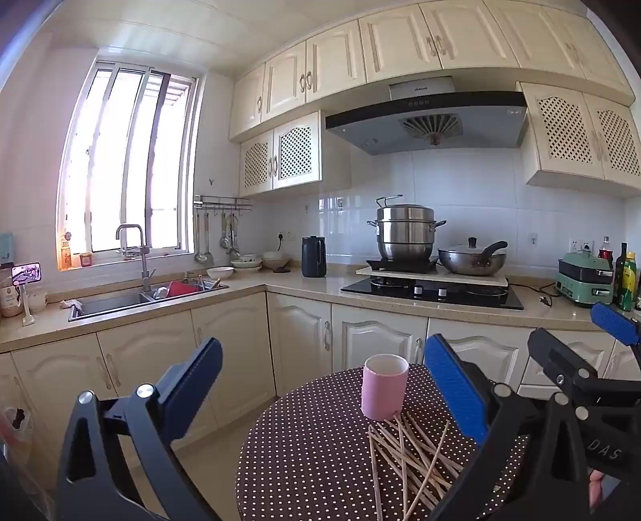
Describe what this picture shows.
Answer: A kitchen with cream cabinets, a window over a sink, pots on a stove, and a round table holding a pink cup and scattered wooden sticks, with black and blue grippers in the foreground.
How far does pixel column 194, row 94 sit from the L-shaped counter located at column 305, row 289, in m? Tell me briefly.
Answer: About 1.674 meters, straight-line.
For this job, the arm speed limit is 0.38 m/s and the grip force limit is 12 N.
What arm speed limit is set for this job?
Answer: 0.38 m/s
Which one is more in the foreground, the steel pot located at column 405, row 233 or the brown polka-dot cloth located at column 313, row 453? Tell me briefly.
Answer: The brown polka-dot cloth.
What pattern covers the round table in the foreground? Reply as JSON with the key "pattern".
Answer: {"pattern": "polka dots"}
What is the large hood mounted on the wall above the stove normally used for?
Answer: It draws away smoke, steam and cooking smells.
